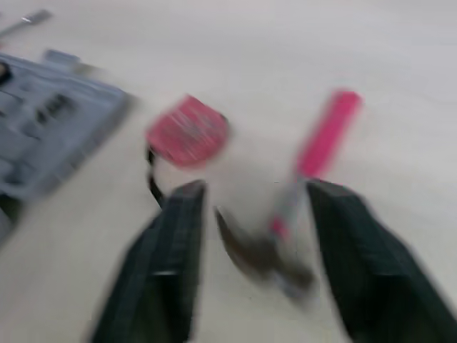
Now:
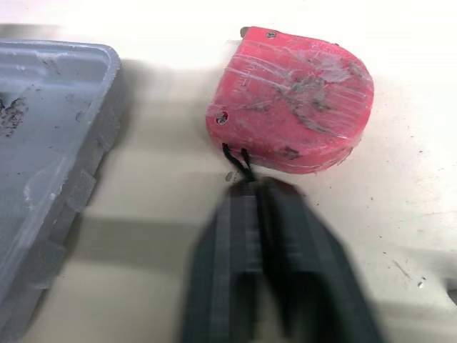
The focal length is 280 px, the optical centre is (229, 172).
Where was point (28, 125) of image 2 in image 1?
[77, 116]
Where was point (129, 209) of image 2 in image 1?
[104, 161]
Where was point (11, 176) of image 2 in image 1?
[62, 136]
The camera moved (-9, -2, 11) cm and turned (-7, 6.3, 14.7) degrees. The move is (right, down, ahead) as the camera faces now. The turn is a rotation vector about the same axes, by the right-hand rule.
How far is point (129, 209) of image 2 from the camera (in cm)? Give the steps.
Same point in image 1: (104, 161)
Lens distortion: small
Without the rotation = (104, 161) rotated by (7, -6.3, -14.7) degrees = (61, 164)
Disparity in x = 61 - 129 = -68 px
Pixels from centre = 61 - 229 = -168 px
Depth = (focal length * move right - pixels from centre * move ahead) / disparity = (280 * (-9) - (-168) * 11) / (-68) = (-2520 - (-1848)) / (-68) = -672 / (-68) = 9.9 cm
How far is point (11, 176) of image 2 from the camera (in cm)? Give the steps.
Same point in image 1: (62, 136)
Lens distortion: small
Without the rotation = (62, 136) rotated by (7, -6.3, -14.7) degrees = (6, 149)
Disparity in y = 149 - 176 = -27 px
Pixels from centre = 149 - 172 = -23 px
Depth = (focal length * move down - pixels from centre * move ahead) / disparity = (280 * (-2) - (-23) * 11) / (-27) = (-560 - (-253)) / (-27) = -307 / (-27) = 11.4 cm
